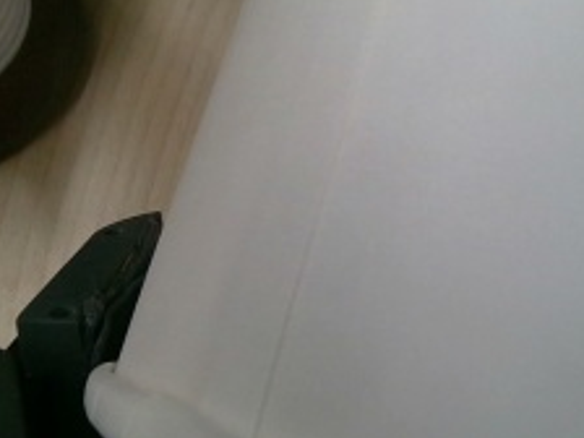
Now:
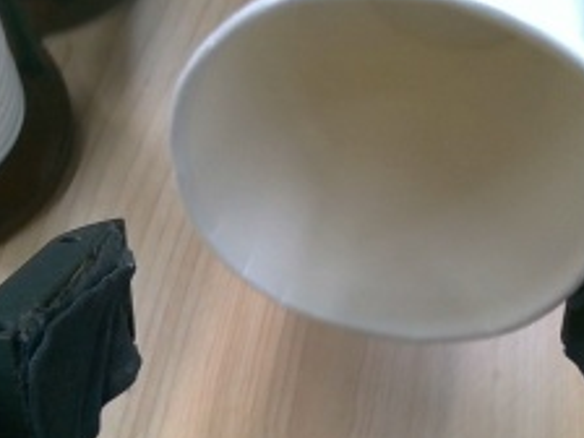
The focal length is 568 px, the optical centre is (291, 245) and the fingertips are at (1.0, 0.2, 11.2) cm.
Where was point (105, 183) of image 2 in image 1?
[122, 84]
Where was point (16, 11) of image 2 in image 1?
out of view
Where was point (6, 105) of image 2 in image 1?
out of view
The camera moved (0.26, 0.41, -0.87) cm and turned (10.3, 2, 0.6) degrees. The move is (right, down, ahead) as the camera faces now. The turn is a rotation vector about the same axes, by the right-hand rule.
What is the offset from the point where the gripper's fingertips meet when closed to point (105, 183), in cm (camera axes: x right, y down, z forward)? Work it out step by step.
Same point in image 1: (122, 84)
Lens distortion: small, but the point shifts too little to triangulate reliably
Depth by eye ≈ 20.9 cm
Right of the camera = (x − centre x) × depth / focal length = (105 − 291) × 20.9 / 568 = -6.8 cm
Down from the camera = (y − centre y) × depth / focal length = (183 − 245) × 20.9 / 568 = -2.3 cm
From the fingertips = (right, down, depth) − fingertips = (-6.8, -2.3, 20.9) − (1.0, 0.2, 11.2) = (-7.8, -2.5, 9.7) cm
Is that point where the fingertips would close? no
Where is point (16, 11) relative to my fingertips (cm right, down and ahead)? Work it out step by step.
Same point in image 1: out of view, so can't triangulate
Depth by eye ≈ 18.3 cm
Right of the camera = (x − centre x) × depth / focal length = (16 − 291) × 18.3 / 568 = -8.9 cm
Down from the camera = (y − centre y) × depth / focal length = (11 − 245) × 18.3 / 568 = -7.5 cm
From the fingertips = (right, down, depth) − fingertips = (-8.9, -7.5, 18.3) − (1.0, 0.2, 11.2) = (-9.9, -7.7, 7.1) cm
Is that point where the fingertips would close? no
